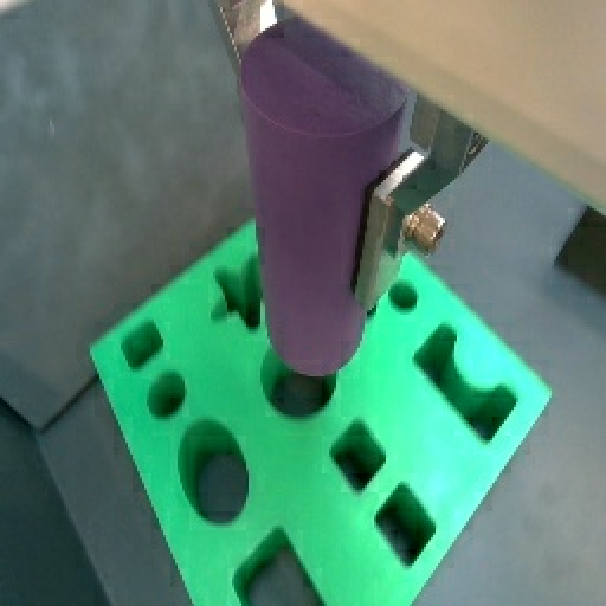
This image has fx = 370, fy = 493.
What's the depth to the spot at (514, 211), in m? 0.383 m, roughly.
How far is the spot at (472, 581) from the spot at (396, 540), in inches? The distance is about 2.0 in.
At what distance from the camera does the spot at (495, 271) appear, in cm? The spot at (495, 271) sits about 35.1 cm away.
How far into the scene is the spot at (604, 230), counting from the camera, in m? Roughly 0.309 m.
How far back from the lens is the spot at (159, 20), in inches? I'd say 12.9 in.
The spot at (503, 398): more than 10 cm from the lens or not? yes
